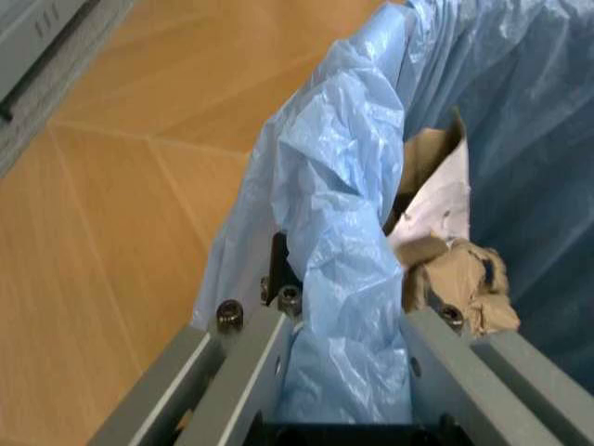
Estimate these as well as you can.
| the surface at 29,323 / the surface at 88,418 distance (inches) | 5.6 |
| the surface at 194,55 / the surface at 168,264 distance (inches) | 18.0 |
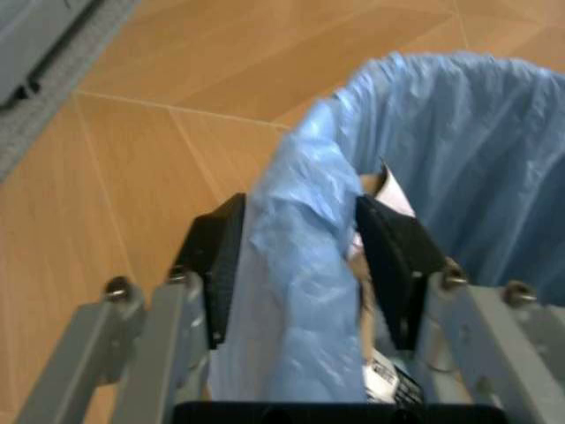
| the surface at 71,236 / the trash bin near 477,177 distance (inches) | 19.4 |
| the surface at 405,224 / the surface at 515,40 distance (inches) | 32.1 |
